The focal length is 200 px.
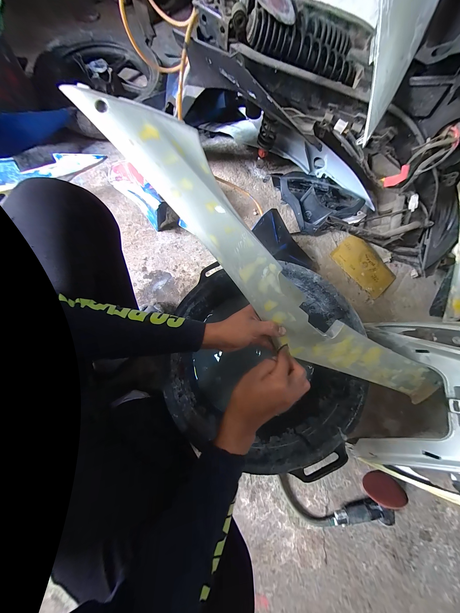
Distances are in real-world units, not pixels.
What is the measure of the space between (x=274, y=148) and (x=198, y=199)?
69.8cm

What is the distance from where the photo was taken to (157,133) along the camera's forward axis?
0.237 m

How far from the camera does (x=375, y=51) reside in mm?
328

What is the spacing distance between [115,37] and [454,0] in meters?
1.022

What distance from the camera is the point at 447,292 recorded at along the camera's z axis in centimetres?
64.6

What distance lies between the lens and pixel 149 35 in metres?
0.869

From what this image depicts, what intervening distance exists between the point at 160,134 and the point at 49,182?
0.532ft

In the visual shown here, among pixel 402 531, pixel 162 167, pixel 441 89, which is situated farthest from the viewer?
pixel 402 531

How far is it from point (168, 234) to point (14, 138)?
588mm

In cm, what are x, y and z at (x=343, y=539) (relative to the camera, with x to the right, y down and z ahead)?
(31.0, 63.4, 54.4)

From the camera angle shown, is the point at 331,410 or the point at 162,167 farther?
the point at 331,410

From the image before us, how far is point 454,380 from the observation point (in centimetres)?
38.8

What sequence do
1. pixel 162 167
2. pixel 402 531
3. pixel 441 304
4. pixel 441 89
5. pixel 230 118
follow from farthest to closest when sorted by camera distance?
1. pixel 230 118
2. pixel 441 304
3. pixel 402 531
4. pixel 441 89
5. pixel 162 167

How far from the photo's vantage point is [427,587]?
1.704 ft

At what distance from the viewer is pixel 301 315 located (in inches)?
12.70

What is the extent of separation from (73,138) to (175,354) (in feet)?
2.931

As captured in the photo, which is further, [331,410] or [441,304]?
[441,304]

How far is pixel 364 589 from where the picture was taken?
515mm

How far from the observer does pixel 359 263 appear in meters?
0.730

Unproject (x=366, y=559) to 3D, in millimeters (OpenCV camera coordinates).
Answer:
(367, 677, 536)

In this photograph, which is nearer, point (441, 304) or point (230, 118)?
point (441, 304)

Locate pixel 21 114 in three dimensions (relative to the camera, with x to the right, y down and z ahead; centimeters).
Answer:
(-64.6, -59.5, 62.0)

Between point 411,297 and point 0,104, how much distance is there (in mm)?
1453
